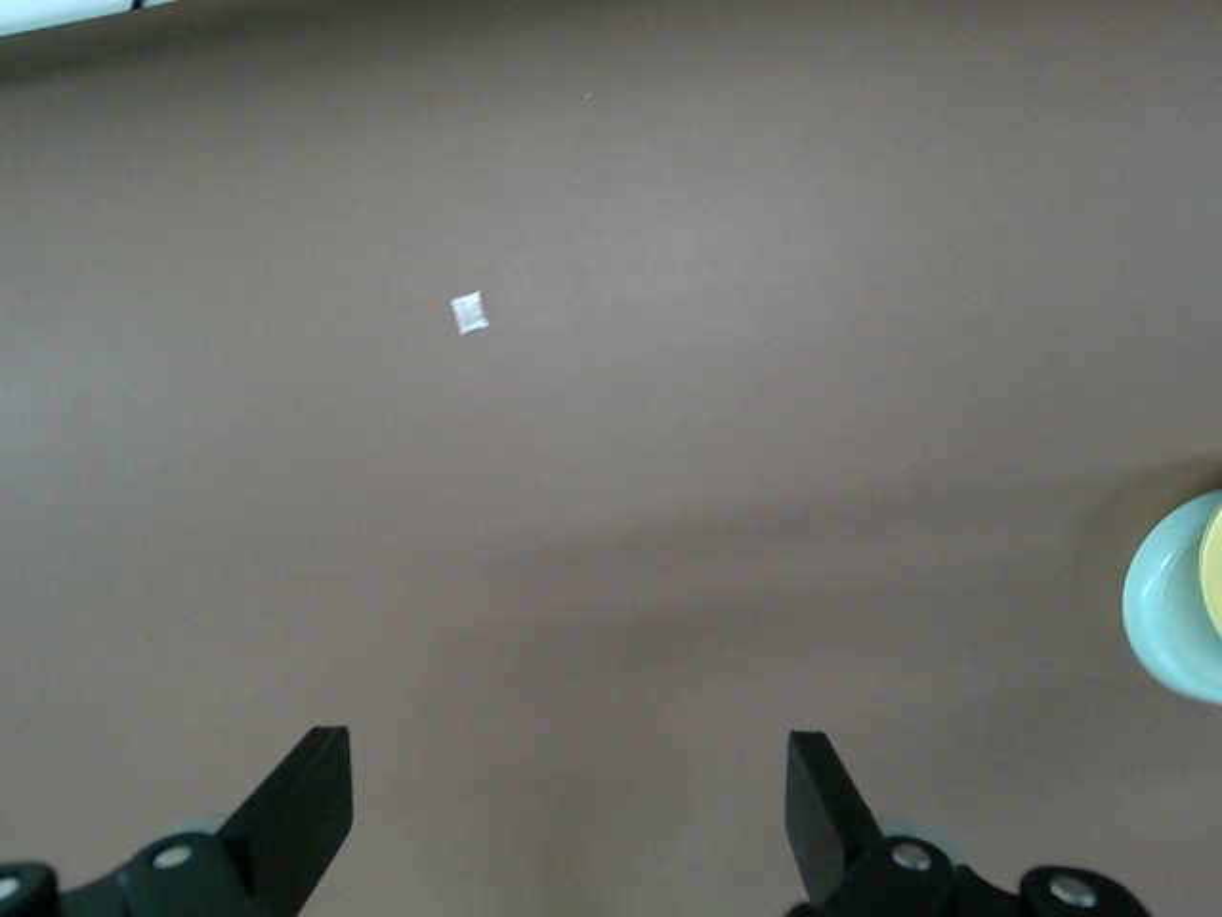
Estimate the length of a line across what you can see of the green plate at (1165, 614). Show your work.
Real size: about 14.7 cm
Edge pixels: (1172, 512), (1172, 688)
Size in pixels = 688 - 512 = 176 px
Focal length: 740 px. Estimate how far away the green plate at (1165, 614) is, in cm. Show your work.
Depth = focal length * real size / size in pixels = 740 * 14.7 / 176 = 61.8 cm
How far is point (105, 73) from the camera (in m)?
0.614
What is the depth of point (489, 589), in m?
0.643
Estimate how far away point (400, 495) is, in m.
0.639
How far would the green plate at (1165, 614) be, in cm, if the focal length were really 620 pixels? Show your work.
Depth = focal length * real size / size in pixels = 620 * 14.7 / 176 = 51.8 cm
